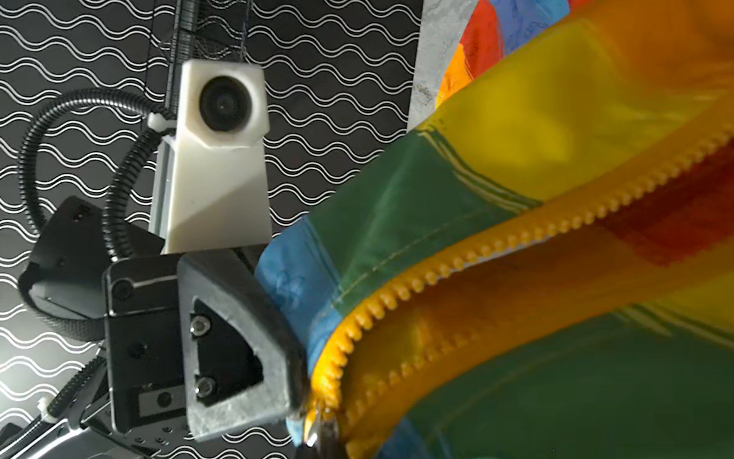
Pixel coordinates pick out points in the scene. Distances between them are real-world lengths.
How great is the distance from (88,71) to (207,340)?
680 mm

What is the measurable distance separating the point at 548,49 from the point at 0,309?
2.662 ft

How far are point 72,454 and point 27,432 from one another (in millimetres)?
53

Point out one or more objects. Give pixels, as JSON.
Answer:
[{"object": "teeth", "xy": [578, 220]}]

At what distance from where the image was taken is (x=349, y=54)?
28.73 inches

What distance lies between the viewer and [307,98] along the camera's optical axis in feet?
2.343

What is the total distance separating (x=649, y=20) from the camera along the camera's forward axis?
0.504 feet

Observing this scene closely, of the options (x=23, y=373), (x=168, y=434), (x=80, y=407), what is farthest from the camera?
(x=23, y=373)

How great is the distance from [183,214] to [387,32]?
67.0cm

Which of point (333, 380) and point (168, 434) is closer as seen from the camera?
point (333, 380)

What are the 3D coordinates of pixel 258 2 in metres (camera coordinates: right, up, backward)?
(-0.190, 0.365, -0.688)

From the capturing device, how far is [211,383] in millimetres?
140

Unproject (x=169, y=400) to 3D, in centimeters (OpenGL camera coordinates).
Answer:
(-8.0, -6.5, -15.7)

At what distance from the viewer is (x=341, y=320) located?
0.105 m

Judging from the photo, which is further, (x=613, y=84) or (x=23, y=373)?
(x=23, y=373)

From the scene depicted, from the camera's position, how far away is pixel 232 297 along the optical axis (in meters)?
0.121

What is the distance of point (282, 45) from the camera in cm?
70.0

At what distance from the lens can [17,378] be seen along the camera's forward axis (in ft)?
1.989
